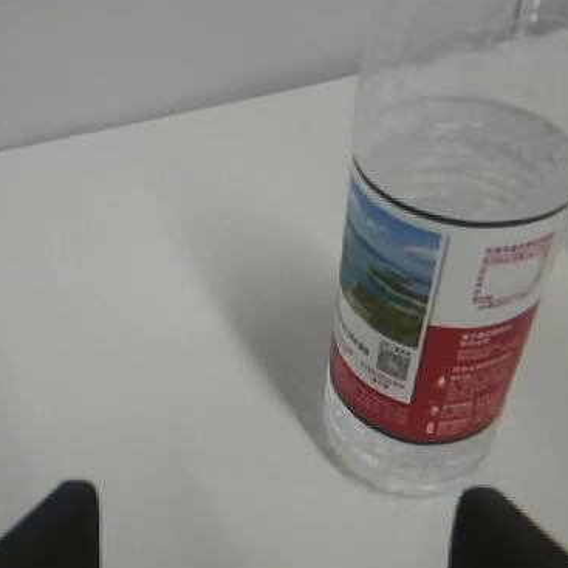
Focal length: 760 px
In image coordinates, the bottle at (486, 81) lies on the following side of the gripper: right.
Increasing the gripper's distance from the red label requires a lateral move to the left.
the on-screen vertical direction for getting the bottle to the red label is down
